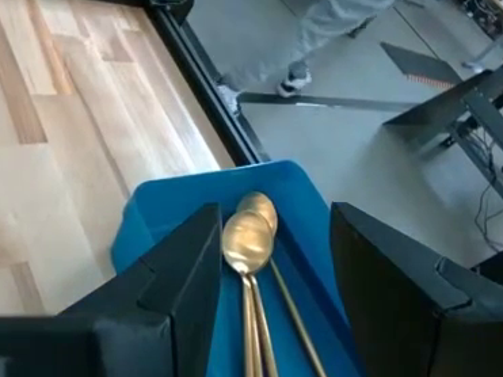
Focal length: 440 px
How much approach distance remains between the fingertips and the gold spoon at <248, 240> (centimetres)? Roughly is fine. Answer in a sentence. Looking down the gripper's axis, the fingertips are behind the gold spoon at <248, 240> by 23 cm.
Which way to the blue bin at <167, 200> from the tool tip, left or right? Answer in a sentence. From the hand's current position, the blue bin at <167, 200> is to the left.
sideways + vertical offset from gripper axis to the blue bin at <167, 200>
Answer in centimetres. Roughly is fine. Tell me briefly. Move 7 cm to the left and 10 cm down.
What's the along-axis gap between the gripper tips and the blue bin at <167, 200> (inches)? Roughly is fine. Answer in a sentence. Counting only the direction the gripper points, the blue bin at <167, 200> is ahead of the jaw tips by 8 in.
